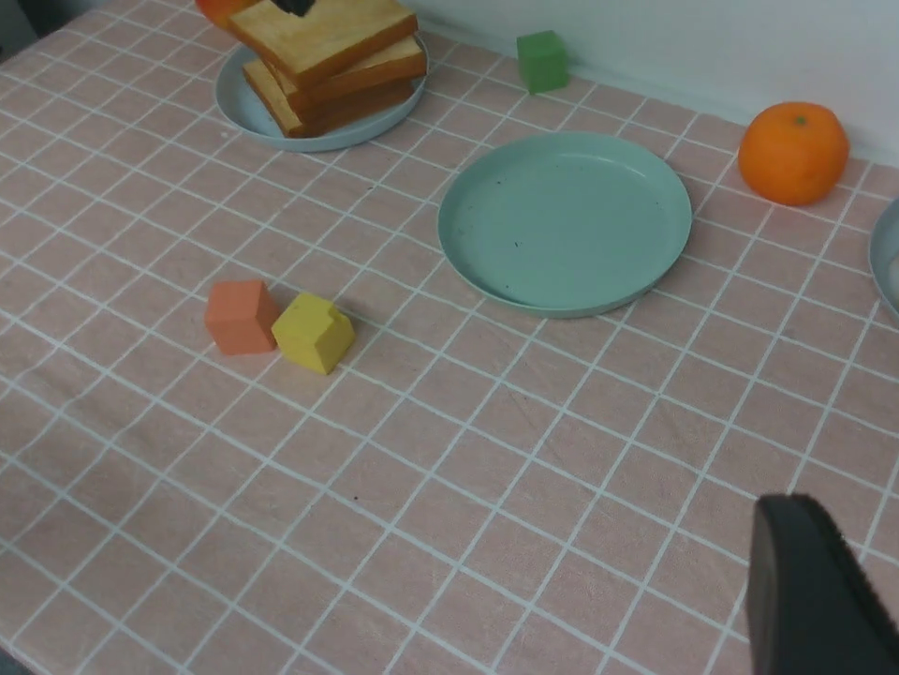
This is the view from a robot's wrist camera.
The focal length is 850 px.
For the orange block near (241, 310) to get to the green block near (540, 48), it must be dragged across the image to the right.
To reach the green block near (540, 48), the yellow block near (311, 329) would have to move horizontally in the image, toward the right.
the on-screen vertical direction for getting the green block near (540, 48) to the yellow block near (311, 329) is down
